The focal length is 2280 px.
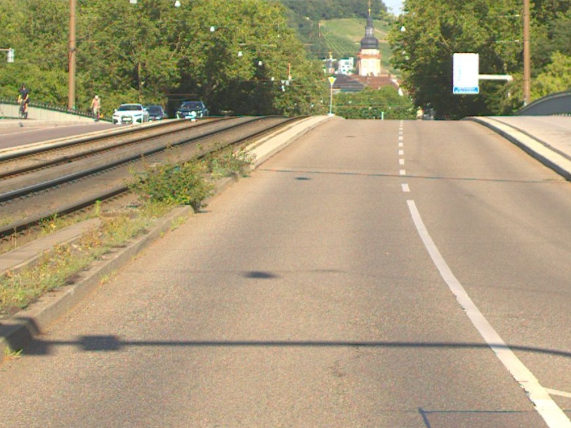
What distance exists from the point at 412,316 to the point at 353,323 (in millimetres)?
843

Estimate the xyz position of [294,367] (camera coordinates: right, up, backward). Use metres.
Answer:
(0.06, -0.95, -14.26)

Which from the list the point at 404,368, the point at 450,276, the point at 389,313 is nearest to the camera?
the point at 404,368

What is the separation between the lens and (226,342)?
1576 cm

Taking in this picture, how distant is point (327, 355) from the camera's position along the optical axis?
1488 centimetres

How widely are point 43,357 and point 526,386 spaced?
3.25 meters

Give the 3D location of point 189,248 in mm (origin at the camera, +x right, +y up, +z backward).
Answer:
(-1086, -390, -25950)

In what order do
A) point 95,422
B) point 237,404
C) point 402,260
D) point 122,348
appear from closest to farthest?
point 95,422, point 237,404, point 122,348, point 402,260

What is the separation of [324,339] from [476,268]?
718 centimetres

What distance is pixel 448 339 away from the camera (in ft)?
52.3

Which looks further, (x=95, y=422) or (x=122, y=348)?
(x=122, y=348)

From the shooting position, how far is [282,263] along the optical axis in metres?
23.7

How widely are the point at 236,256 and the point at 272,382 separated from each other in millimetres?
11498

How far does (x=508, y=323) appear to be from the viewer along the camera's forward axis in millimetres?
17147

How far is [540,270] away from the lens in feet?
74.8

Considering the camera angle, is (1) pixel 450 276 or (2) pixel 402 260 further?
(2) pixel 402 260

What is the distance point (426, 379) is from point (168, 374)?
1.62m

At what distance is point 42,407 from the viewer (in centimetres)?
1219

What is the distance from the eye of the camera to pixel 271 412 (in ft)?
39.5

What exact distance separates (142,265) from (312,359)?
314 inches

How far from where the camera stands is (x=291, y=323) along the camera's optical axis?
17.2m

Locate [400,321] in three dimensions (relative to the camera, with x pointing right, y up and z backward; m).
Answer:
(0.88, -0.81, -17.45)

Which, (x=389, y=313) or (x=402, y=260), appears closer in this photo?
(x=389, y=313)
